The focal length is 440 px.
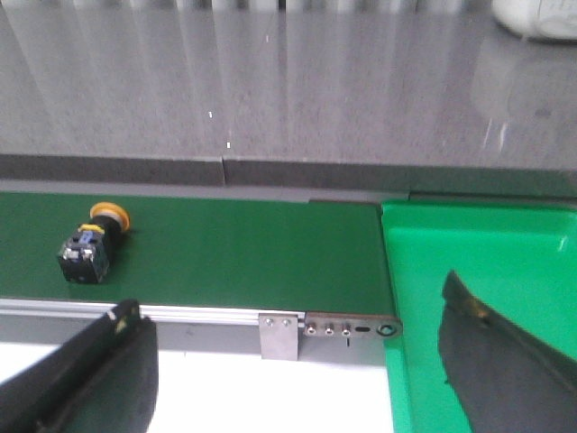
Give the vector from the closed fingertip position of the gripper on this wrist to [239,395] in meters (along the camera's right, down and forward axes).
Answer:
(-0.044, 0.135, 0.276)

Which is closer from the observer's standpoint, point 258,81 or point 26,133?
point 26,133

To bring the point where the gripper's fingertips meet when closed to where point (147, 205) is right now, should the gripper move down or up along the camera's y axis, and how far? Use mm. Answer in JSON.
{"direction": "up", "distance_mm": 33}

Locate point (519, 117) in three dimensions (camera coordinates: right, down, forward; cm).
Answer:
(30.9, -11.6, 59.1)

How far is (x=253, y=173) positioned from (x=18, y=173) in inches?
11.22

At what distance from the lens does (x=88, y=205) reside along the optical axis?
485 mm

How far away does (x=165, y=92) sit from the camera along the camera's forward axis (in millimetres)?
657

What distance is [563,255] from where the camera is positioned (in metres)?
0.52

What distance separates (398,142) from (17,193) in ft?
1.45

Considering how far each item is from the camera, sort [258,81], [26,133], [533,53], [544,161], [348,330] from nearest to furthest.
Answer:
[348,330] → [544,161] → [26,133] → [258,81] → [533,53]

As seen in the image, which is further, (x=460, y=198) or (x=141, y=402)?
(x=460, y=198)

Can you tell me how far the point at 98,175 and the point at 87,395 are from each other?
0.49 metres

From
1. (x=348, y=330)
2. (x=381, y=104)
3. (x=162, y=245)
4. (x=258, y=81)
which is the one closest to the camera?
(x=348, y=330)

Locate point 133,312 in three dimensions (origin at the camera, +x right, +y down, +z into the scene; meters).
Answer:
(-0.035, 0.025, 0.104)

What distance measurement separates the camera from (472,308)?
0.328ft

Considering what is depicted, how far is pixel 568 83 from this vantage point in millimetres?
683

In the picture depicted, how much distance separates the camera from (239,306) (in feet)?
1.25

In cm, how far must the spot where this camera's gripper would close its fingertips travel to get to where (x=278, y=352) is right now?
30.9

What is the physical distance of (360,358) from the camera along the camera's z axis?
41.9cm

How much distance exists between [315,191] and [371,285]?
17.0 centimetres

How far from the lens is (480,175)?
505 mm

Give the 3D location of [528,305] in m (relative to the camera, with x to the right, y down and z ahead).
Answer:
(0.251, 0.102, 0.462)

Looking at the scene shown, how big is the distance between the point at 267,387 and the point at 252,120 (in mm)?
336

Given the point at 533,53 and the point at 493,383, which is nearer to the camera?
the point at 493,383

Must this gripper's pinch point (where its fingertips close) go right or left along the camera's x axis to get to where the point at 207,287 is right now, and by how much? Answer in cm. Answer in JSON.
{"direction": "left", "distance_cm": 7.3}

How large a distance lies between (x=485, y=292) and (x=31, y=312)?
445mm

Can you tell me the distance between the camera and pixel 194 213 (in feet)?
1.55
